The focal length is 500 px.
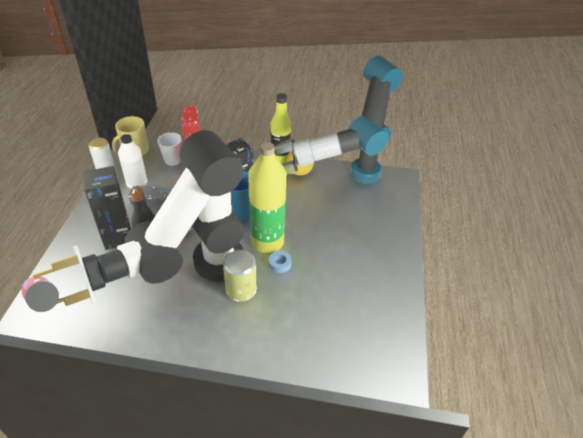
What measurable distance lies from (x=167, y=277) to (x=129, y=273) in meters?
0.088

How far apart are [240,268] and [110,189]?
14.23 inches

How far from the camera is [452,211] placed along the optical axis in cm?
254.5

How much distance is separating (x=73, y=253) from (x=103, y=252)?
0.077 metres

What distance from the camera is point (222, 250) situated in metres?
1.173

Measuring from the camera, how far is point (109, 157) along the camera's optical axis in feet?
4.665

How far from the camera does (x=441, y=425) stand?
2.676 ft

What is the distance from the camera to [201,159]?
100.1cm

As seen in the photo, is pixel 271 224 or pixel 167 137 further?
pixel 167 137

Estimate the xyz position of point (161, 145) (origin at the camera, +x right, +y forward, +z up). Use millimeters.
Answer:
(-386, 1483, 218)

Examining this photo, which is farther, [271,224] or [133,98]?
[133,98]

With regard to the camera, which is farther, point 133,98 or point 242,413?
point 133,98

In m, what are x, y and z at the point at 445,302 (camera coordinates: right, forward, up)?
(0.648, 2.156, -0.351)

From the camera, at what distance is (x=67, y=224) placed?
1.356m

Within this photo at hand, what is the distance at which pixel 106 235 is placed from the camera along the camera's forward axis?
126.2 centimetres

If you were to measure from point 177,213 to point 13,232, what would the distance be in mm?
1675

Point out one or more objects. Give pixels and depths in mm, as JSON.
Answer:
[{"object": "bottle", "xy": [131, 162], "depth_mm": 1396}, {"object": "can", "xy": [240, 275], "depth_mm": 1124}]

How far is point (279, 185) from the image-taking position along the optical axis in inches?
45.56
